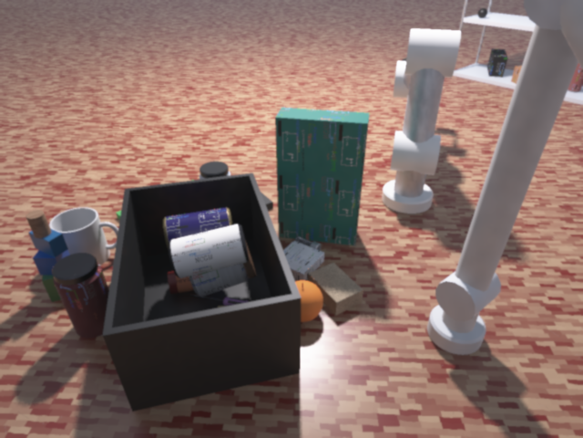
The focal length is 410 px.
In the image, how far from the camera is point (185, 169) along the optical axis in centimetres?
126.0

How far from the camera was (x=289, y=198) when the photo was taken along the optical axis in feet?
2.978

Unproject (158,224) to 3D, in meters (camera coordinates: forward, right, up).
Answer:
(0.880, -0.281, -0.013)

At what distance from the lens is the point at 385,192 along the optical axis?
1.074 metres

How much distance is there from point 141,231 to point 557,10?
2.561ft

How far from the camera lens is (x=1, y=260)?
2.981 ft

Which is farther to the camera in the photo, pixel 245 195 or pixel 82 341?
pixel 245 195

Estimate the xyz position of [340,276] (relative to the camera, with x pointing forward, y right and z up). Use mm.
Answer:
(809, 95, -113)

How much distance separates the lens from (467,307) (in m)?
0.638

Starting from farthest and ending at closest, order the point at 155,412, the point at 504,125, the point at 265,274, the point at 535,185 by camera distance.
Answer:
the point at 535,185, the point at 265,274, the point at 155,412, the point at 504,125

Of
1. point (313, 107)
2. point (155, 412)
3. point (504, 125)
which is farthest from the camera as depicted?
point (313, 107)

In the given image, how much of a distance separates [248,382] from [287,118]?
48.2 cm

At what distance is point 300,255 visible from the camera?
0.878 metres

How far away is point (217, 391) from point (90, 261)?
0.296 m

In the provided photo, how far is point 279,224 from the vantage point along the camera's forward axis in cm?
95.2

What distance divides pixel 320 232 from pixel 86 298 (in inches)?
19.33

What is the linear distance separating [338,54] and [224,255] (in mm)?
2105

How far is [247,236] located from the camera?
0.955m

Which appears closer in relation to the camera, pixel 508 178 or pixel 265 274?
pixel 508 178

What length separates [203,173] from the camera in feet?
3.017

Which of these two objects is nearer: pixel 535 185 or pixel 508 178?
pixel 508 178

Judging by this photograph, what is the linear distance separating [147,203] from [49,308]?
269mm

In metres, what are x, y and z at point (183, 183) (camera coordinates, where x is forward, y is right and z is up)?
(0.842, -0.219, 0.071)
